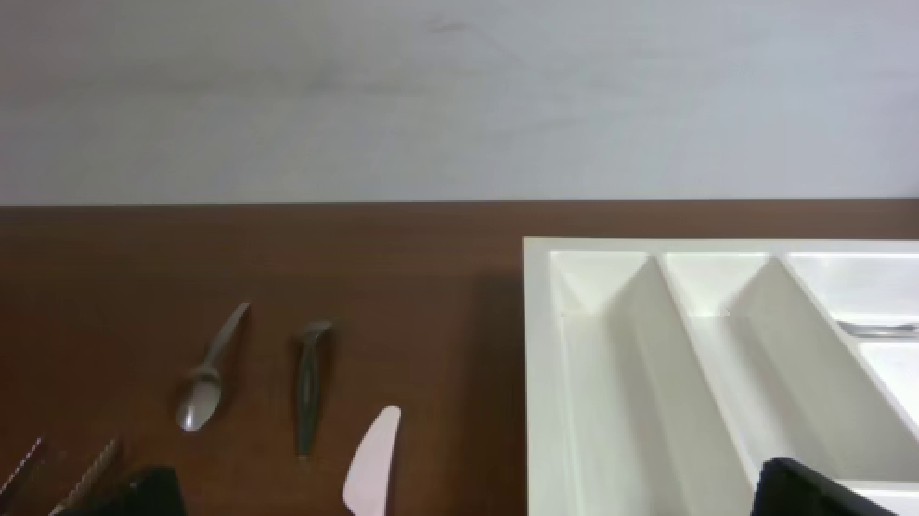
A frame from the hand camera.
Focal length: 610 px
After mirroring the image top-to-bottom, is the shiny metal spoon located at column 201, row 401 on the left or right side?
Left.
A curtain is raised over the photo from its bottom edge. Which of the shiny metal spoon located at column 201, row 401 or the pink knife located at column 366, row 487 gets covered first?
The pink knife.
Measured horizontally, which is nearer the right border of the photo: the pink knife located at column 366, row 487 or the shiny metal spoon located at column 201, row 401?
The pink knife.
